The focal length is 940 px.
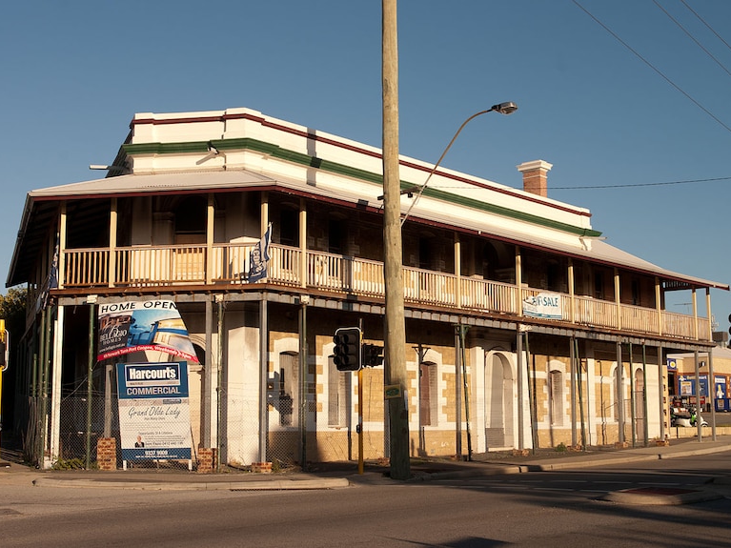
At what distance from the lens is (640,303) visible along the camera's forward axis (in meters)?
37.1

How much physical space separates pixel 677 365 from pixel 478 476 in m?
55.0

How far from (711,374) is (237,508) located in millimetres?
25469

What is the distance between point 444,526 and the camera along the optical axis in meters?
11.2

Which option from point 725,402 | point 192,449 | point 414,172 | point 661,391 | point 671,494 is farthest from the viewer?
point 725,402

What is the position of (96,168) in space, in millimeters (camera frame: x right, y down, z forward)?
(-7365, -2899, 25591)

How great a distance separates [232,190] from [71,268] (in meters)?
4.80

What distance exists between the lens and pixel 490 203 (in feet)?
104

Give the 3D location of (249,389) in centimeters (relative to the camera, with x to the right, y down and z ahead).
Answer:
(-280, 278, 2253)

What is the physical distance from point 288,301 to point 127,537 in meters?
11.3

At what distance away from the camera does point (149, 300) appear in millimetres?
21056

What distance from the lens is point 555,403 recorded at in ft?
106

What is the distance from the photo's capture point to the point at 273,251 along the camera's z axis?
21.8 m

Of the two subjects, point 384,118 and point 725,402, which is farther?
point 725,402

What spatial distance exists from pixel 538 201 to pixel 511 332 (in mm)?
6258

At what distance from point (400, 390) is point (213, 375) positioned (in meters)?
5.43

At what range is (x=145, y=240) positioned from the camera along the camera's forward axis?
23.6 meters

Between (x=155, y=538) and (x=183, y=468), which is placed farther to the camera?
(x=183, y=468)

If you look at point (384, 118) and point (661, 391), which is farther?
point (661, 391)

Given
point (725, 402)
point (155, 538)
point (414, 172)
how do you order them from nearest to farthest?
1. point (155, 538)
2. point (414, 172)
3. point (725, 402)

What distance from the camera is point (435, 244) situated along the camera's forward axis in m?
28.6

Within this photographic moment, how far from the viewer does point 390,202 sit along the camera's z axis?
2010 cm

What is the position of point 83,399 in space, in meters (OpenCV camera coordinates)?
(-6.28, 2.80, 20.80)
